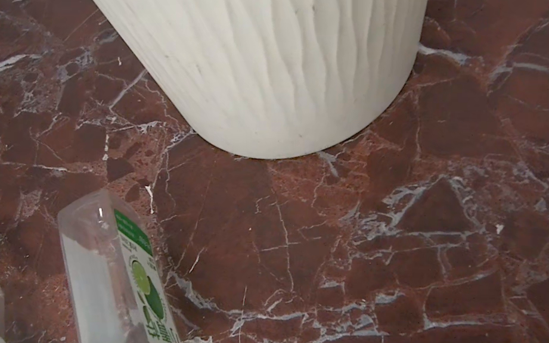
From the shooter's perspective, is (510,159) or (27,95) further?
(27,95)

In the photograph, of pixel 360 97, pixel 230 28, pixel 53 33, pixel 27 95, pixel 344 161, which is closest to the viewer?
pixel 230 28

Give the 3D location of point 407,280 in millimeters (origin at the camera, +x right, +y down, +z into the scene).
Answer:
(85, 67, 258)

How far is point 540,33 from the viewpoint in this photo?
32.4 cm

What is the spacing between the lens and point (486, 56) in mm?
325

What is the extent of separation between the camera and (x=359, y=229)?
11.08 inches

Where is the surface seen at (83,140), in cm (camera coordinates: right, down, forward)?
(-18.5, -2.6, 38.3)

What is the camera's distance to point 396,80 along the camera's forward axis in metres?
0.304

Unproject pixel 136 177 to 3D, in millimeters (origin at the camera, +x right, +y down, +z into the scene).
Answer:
(-122, 6, 348)

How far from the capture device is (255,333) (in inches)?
10.34

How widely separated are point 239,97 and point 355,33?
0.250 ft

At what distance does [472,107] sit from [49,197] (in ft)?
1.184

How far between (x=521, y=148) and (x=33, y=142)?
0.426m

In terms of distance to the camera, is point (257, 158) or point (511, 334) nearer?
point (511, 334)

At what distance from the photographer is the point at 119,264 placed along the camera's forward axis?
0.788 feet

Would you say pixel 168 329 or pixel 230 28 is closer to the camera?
pixel 230 28

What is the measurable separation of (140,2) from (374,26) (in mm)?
127

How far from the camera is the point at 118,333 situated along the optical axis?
0.713 ft

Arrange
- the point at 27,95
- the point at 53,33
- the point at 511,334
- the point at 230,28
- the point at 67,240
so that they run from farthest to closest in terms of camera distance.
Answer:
the point at 53,33, the point at 27,95, the point at 67,240, the point at 511,334, the point at 230,28

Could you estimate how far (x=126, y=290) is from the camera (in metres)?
0.231

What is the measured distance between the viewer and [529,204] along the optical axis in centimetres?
26.5

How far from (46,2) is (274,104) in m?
0.413

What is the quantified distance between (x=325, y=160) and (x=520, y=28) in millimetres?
180
